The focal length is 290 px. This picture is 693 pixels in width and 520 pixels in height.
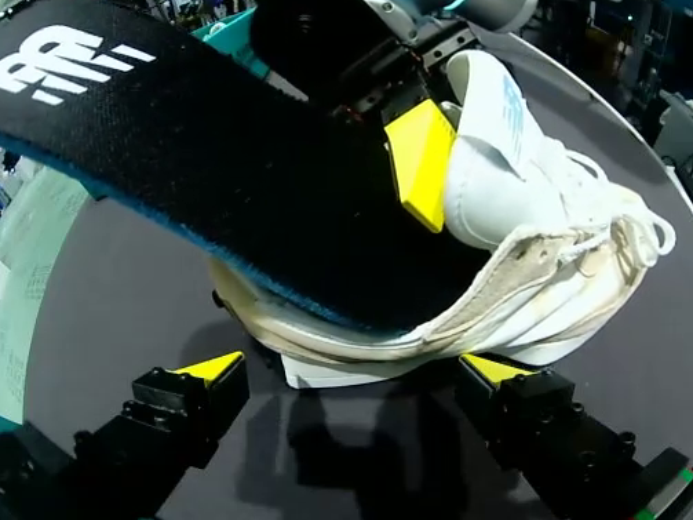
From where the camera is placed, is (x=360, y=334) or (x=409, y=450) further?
(x=409, y=450)

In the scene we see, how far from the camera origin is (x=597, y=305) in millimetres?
112

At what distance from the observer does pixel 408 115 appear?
92 millimetres

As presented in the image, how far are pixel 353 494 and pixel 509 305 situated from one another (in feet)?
0.445

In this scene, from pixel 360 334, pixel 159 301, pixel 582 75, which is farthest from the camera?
pixel 582 75

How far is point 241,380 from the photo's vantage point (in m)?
0.108

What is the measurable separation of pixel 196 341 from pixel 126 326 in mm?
100

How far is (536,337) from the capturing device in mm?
115

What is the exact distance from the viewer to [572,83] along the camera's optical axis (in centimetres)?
34.5

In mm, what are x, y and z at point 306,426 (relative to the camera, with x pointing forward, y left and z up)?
(156, 26, -101)

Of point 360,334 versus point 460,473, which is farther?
point 460,473

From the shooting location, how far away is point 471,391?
0.095 metres

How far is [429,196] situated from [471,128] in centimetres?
2.5

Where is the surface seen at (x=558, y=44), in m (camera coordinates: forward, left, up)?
(1.482, -1.801, 1.873)

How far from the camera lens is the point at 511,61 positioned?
1.313 feet

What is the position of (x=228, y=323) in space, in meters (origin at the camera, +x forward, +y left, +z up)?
(0.203, 0.089, -0.047)

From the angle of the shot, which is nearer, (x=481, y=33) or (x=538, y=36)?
(x=481, y=33)

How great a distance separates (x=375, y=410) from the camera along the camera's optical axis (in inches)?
6.12

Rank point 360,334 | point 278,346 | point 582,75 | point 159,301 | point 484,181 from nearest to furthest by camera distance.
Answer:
point 484,181, point 360,334, point 278,346, point 159,301, point 582,75

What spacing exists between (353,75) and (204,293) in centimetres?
19.5

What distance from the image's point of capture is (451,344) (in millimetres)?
111

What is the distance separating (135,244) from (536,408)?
373mm

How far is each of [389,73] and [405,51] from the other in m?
0.015
